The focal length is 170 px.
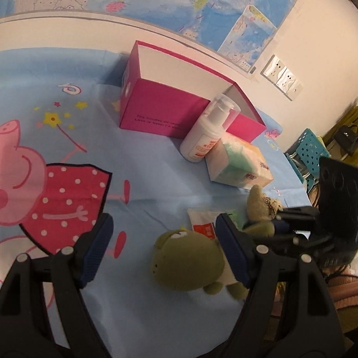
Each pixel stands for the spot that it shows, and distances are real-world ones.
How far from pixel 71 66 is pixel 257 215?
46.3 cm

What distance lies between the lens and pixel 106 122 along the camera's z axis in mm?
238

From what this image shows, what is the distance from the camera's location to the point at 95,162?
189 mm

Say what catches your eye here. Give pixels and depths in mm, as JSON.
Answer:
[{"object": "smooth blue cartoon-print cloth", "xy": [32, 96], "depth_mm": 182}]

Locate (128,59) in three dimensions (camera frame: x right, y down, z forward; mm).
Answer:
(-101, -254, 283)

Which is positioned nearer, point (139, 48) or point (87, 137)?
point (87, 137)

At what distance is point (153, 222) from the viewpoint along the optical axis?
0.611 feet

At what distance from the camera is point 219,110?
21.8 centimetres

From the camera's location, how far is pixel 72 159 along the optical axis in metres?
0.175

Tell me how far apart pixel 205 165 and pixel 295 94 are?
0.587 metres

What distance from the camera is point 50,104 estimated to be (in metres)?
0.196

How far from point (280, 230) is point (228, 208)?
104mm

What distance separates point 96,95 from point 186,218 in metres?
0.269

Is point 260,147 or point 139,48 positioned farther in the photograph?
point 260,147

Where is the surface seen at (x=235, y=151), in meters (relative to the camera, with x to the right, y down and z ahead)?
(0.089, -0.043, 0.255)

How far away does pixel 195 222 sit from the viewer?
212 millimetres

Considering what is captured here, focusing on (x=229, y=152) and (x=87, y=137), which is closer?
(x=87, y=137)

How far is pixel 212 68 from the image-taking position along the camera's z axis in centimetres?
38.8
